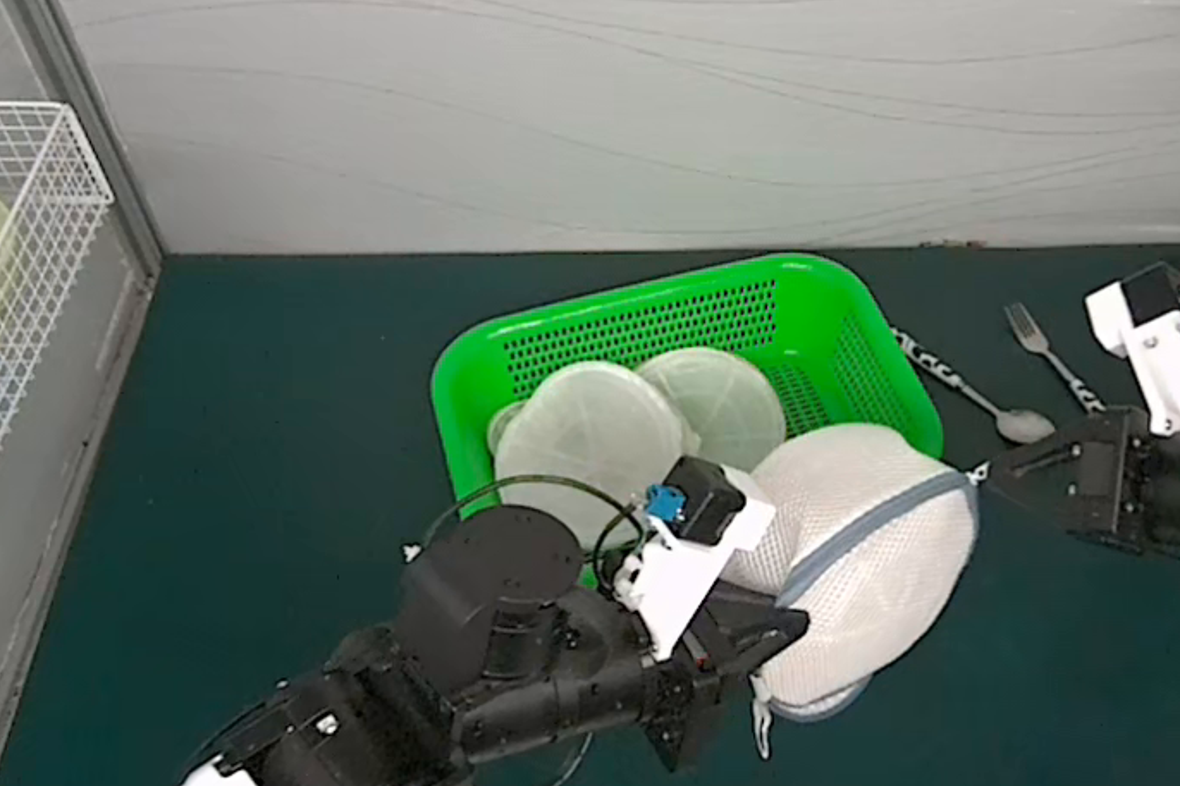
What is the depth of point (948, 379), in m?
1.14
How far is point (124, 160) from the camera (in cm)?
116.7
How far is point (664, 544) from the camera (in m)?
0.58
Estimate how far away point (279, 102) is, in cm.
113.8
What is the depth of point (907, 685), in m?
0.77
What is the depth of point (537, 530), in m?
0.55
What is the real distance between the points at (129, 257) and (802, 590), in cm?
86.7
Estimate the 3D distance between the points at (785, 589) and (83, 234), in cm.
49.8
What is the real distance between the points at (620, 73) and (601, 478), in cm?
36.6
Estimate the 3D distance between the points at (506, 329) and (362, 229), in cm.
28.6
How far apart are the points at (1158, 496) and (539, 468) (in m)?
0.55
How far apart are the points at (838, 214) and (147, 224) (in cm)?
67.7
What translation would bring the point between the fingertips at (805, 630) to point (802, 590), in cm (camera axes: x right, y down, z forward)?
-0.3, -2.4, -1.7
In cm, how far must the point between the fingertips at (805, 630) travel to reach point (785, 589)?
3.2
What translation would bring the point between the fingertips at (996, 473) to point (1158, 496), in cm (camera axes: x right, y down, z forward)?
5.6, 0.3, -9.6
